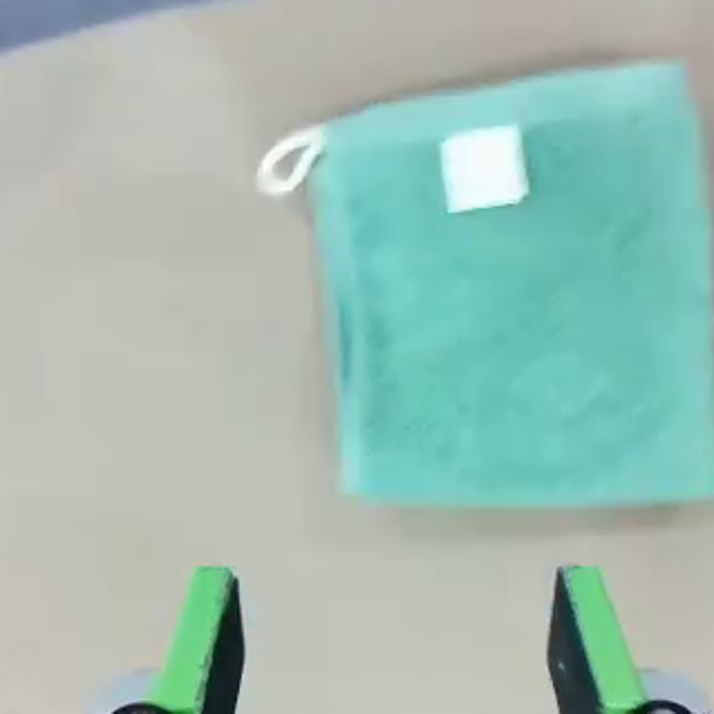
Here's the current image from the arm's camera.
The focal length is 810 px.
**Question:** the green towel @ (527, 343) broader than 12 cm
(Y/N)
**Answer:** Y

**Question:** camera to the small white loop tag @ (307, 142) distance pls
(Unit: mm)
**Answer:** approximately 363 mm

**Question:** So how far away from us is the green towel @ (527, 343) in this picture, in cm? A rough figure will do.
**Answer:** approximately 33 cm

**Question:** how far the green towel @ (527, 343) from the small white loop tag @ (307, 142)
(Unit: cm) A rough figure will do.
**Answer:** approximately 14 cm

